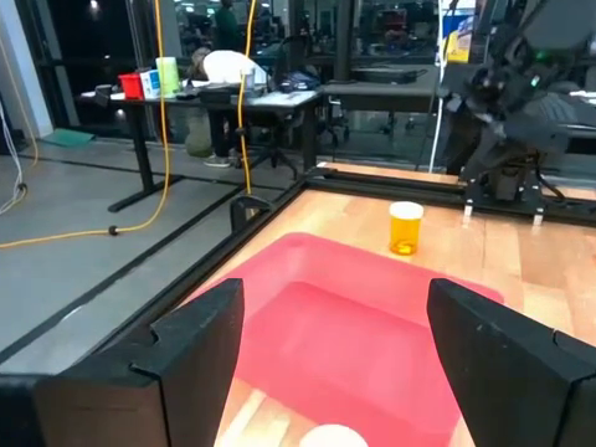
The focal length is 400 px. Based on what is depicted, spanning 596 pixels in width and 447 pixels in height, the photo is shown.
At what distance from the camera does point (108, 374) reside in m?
0.057

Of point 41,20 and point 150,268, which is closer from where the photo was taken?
point 150,268

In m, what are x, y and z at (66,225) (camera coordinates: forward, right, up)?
(2.426, -1.418, -0.012)

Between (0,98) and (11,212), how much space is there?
184.7cm

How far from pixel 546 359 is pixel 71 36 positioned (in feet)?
15.577

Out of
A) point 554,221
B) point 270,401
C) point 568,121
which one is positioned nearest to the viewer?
point 270,401

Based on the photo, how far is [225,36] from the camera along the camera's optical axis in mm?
3547

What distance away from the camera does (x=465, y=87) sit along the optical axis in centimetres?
48.0

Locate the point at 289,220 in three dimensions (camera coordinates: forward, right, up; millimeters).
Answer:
(685, -14, 5)

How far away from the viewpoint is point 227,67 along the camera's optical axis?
216.3 centimetres

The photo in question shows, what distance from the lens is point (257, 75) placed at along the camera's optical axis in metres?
2.124

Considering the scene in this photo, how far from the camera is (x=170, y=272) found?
1.929 m

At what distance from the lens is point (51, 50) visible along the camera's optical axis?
13.013ft

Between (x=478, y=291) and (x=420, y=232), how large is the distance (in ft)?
0.814

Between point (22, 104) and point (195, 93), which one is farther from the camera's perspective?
point (22, 104)

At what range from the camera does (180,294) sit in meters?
0.487

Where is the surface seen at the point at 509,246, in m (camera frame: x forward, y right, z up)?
(0.593, 0.312, -0.034)

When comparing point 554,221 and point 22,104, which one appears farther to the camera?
point 22,104

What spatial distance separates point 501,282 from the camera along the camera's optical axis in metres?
0.517

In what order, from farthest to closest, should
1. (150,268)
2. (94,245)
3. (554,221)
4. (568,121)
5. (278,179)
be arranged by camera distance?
(278,179) → (94,245) → (150,268) → (568,121) → (554,221)

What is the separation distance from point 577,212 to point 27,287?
6.970 ft

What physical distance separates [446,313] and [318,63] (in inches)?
110.90

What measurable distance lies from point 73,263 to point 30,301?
303mm
